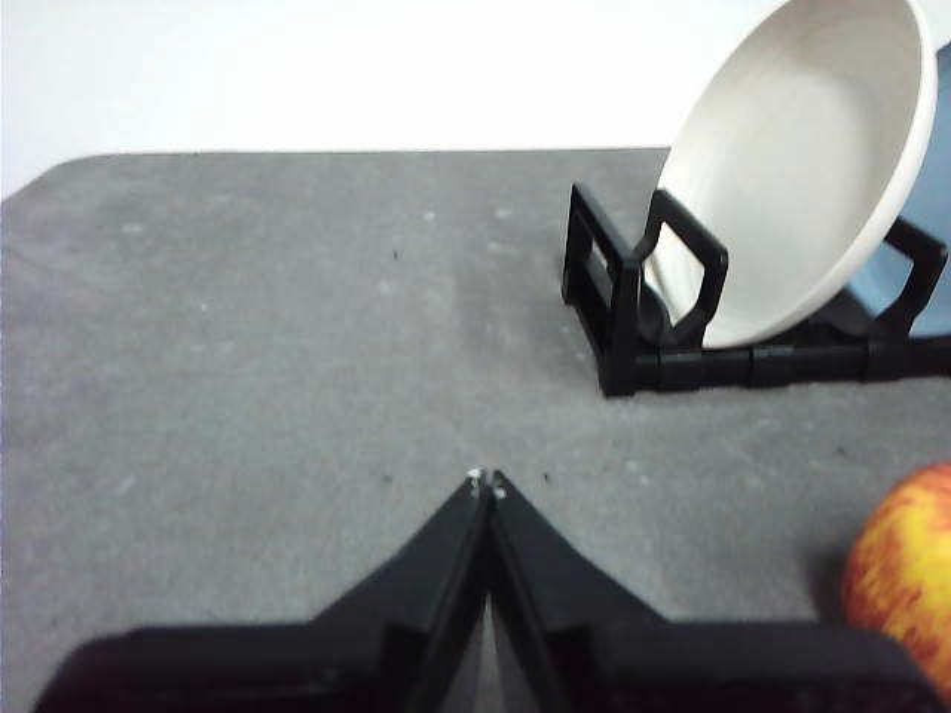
- The apple: how do the jaws need to move on all three axes to get there? Reply in plain English.
- The TCP reaches the apple after a tool-frame translation of 120 millimeters right, 60 millimeters down and 47 millimeters forward.
- Should you shift left or right to be lined up with the light blue plate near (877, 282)? Reply in plain English.
- The side of the gripper that the light blue plate is on is the right.
- What's the approach distance from the fingertips to the light blue plate? Reply in plain English.
- In the pointing direction, the distance still to close between the jaws and the light blue plate is 303 millimeters.
